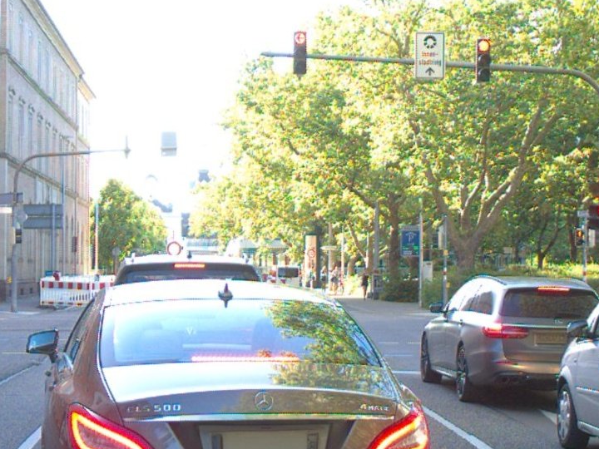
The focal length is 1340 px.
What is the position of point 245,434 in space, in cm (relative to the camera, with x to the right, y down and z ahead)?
(-23, 85, 568)

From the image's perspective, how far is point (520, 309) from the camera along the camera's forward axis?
1563 cm

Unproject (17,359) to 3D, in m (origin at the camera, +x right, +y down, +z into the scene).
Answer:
(-4.85, 2.21, 22.81)

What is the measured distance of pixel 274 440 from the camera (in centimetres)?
573

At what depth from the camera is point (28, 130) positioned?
6341 cm

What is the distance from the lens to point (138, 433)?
560 cm

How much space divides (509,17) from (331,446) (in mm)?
41358

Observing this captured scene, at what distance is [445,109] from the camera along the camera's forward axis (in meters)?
55.2

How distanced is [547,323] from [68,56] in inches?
2603

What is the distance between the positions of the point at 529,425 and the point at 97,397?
29.0 ft

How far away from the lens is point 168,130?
48.0m

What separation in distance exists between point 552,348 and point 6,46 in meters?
44.4

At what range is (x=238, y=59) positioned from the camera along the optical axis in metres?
72.1

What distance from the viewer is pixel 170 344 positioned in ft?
21.4

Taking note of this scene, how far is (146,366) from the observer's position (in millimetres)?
5638

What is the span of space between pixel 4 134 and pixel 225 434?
171ft

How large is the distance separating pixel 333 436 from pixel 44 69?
65509 mm

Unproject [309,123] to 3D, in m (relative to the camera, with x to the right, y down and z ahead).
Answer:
(0.46, -4.73, 66.42)
